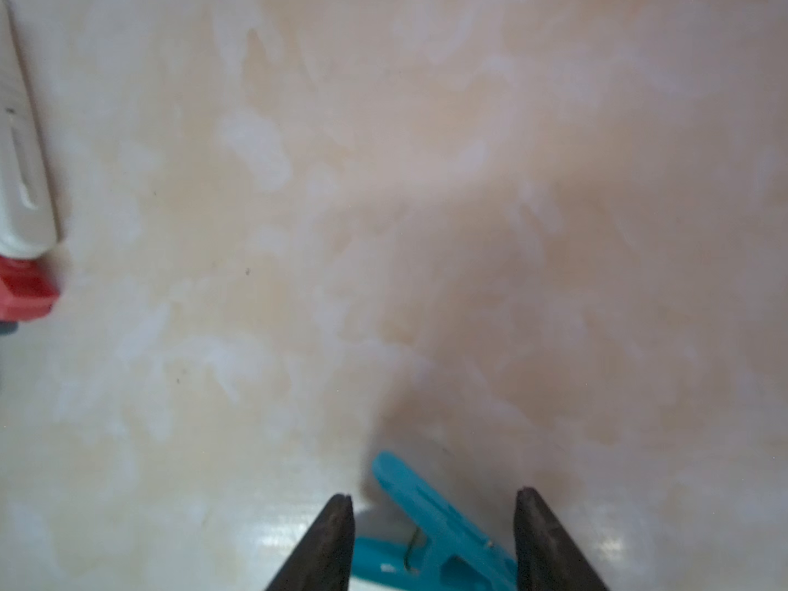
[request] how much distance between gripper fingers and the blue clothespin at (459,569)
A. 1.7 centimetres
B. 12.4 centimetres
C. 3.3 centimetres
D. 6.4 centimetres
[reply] A
